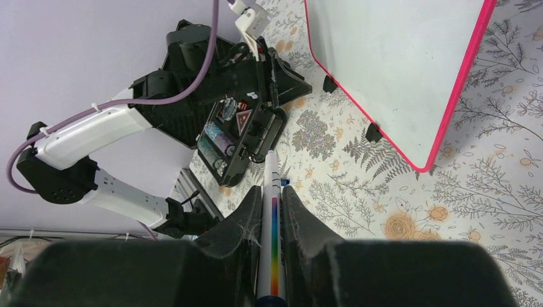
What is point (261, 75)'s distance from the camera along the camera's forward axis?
44.2 centimetres

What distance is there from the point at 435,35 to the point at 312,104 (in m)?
0.335

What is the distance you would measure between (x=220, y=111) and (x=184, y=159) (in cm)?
33.6

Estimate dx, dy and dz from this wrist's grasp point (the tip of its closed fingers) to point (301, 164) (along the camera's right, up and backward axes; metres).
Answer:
(0.057, 0.003, -0.408)

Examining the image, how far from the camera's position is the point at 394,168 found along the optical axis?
1.342ft

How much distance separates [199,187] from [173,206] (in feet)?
0.601

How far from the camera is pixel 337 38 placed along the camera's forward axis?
1.377 feet

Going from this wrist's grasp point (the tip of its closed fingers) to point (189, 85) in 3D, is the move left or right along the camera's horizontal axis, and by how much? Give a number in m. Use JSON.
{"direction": "left", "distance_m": 0.126}

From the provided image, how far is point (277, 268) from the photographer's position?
88mm

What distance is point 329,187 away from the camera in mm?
493

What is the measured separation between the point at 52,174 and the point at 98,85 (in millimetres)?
439

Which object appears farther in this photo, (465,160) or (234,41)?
(234,41)

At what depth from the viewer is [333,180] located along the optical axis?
1.608 ft

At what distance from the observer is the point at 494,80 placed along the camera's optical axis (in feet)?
1.108

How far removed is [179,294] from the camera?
3.2 centimetres

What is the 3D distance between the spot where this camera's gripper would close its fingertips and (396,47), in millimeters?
246

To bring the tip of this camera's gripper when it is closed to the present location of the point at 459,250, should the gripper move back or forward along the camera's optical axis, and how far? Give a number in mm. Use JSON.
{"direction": "back", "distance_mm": 116}

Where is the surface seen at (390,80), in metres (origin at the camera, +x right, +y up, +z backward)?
(0.144, 0.094, -0.339)

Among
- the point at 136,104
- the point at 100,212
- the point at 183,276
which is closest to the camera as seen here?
the point at 183,276

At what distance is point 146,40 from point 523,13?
2.765 ft

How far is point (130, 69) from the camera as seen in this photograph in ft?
2.675

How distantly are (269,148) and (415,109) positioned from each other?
363mm

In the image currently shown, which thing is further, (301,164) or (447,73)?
(301,164)

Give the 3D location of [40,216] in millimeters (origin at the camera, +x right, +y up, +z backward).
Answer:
(-712, -183, -834)

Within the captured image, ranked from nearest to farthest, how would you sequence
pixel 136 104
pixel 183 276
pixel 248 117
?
pixel 183 276 → pixel 136 104 → pixel 248 117

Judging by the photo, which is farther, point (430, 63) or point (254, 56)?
point (254, 56)

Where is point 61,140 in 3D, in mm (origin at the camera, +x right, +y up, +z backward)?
(-330, 25, -426)
